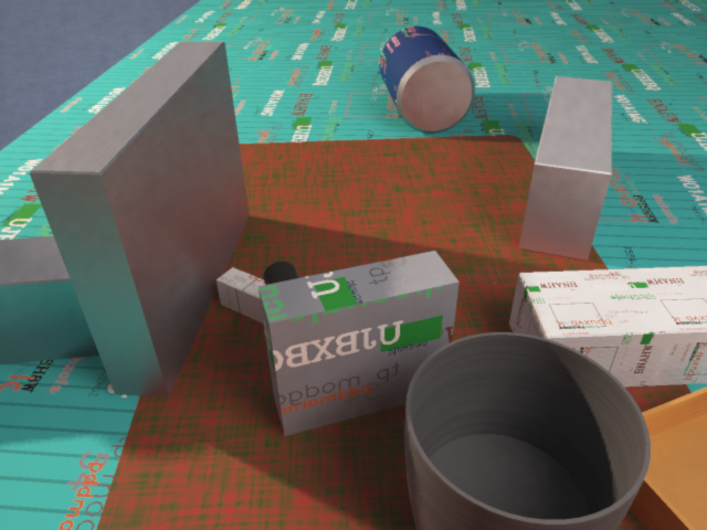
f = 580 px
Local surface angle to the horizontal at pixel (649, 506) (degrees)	90 degrees
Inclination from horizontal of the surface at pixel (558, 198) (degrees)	90 degrees
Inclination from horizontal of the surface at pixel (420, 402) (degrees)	88 degrees
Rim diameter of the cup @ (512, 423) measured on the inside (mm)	81 mm
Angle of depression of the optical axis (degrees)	36 degrees
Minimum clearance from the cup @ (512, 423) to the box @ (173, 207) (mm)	126 mm
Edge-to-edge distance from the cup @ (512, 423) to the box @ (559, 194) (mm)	157 mm
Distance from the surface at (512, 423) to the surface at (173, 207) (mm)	194 mm
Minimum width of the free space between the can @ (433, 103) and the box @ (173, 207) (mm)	187 mm
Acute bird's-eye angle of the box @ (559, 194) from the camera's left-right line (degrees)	70 degrees
